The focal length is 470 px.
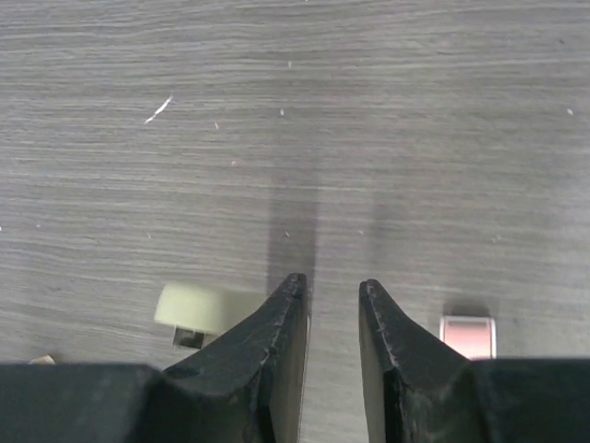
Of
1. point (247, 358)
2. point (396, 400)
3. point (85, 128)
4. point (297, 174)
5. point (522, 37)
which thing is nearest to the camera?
point (396, 400)

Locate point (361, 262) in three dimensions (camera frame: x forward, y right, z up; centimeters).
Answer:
(26.2, 3.8, -2.4)

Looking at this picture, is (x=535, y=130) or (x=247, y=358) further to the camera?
(x=535, y=130)

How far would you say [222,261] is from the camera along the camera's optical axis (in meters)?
0.293

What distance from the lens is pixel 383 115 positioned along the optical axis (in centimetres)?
25.1

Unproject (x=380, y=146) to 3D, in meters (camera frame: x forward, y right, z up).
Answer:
(0.252, 0.047, 0.041)

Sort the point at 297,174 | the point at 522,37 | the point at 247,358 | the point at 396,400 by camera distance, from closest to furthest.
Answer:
the point at 396,400 → the point at 247,358 → the point at 522,37 → the point at 297,174

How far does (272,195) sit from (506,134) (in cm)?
13.4

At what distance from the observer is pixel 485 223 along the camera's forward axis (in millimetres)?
236

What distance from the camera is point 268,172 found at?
0.278 metres

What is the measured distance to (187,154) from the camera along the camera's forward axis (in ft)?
0.972

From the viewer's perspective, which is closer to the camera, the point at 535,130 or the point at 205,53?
the point at 535,130

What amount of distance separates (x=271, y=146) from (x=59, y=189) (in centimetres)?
16.0

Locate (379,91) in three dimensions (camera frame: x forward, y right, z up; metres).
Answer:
(0.250, 0.046, 0.070)

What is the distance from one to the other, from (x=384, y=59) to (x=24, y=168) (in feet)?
0.854

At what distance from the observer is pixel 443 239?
0.801 ft

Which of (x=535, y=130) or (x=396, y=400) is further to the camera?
(x=535, y=130)

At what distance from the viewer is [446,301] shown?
24.6 centimetres

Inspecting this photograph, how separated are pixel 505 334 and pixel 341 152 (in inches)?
5.26

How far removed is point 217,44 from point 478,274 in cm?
20.0

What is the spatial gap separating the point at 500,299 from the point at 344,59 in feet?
0.508

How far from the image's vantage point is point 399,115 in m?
0.248

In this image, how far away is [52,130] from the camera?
0.332m
